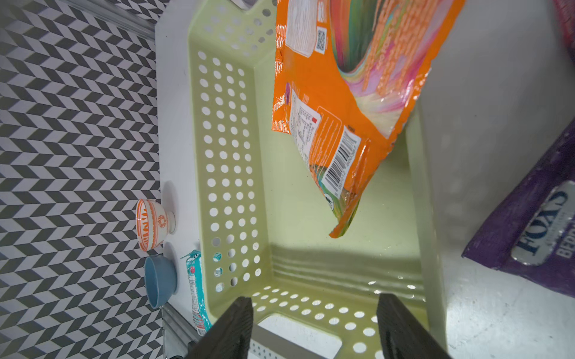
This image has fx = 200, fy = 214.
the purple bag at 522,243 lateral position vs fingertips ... right: 0.127m
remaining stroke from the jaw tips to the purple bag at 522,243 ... 0.028m
